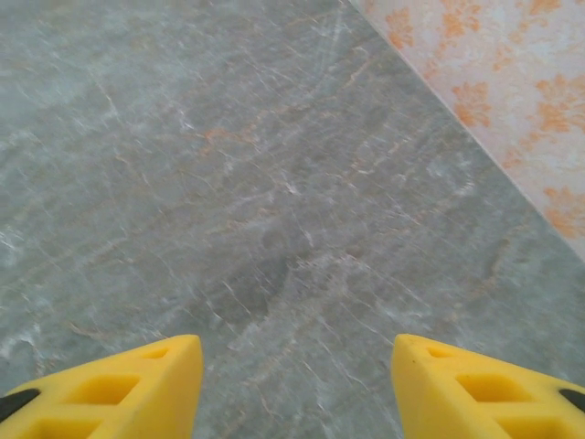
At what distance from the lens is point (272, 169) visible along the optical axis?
27.0cm

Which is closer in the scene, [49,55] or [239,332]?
[239,332]

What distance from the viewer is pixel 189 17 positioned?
1.188 feet

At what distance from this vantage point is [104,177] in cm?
25.5

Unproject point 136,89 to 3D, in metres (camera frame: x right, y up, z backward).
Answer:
(-0.136, 0.109, -0.304)

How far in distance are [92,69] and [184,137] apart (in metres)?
0.12

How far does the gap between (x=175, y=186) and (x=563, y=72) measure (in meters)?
0.31

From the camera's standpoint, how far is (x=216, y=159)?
10.68 inches

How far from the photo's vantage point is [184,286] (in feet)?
0.72

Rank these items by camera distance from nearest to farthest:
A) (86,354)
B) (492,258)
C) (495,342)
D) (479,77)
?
1. (86,354)
2. (495,342)
3. (492,258)
4. (479,77)

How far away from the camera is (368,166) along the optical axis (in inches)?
11.00

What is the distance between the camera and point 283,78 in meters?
0.33

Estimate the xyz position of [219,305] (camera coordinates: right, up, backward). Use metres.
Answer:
(-0.046, -0.053, -0.215)

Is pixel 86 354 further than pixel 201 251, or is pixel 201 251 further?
pixel 201 251

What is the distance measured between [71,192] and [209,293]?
0.12 metres

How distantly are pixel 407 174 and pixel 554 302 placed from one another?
0.428ft

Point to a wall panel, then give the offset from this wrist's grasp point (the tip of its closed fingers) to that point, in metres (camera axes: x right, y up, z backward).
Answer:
(512, 82), offset (0.194, 0.156, -0.225)

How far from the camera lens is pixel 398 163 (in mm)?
284
